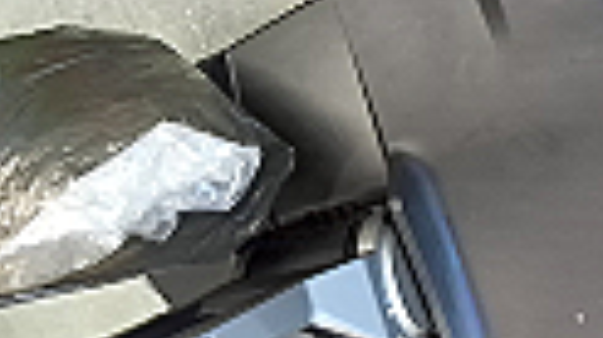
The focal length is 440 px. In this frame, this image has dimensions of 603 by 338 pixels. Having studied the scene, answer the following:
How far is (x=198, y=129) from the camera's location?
1.127 ft

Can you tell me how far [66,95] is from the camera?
311mm

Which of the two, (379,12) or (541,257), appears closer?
(541,257)

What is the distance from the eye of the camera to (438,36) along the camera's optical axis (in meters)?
0.407

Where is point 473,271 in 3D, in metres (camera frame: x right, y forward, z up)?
(0.158, 0.413, -0.095)

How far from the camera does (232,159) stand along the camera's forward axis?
1.230ft

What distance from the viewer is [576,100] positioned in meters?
0.363

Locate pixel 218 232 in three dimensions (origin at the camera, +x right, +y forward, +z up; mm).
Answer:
(-74, 394, -57)

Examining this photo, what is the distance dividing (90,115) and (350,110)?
0.913ft

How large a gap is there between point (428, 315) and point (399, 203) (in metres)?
0.106

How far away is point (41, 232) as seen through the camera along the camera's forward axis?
29.8 cm

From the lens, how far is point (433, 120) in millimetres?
417

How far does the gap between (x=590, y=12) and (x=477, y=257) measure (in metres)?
0.224

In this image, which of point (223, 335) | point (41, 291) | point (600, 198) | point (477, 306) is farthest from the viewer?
point (477, 306)

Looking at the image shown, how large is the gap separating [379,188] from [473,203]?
101mm

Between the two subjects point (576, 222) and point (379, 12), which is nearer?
point (576, 222)

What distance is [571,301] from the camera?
38.1 cm

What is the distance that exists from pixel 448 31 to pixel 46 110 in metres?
0.337

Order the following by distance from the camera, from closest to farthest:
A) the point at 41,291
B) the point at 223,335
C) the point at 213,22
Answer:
the point at 223,335 < the point at 41,291 < the point at 213,22

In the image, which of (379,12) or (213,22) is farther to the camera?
(213,22)

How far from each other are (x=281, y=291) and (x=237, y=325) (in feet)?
0.222

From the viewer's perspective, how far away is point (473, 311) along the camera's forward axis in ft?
1.357

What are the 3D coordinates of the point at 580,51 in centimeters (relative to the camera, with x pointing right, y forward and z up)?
(22.4, 35.6, 9.5)
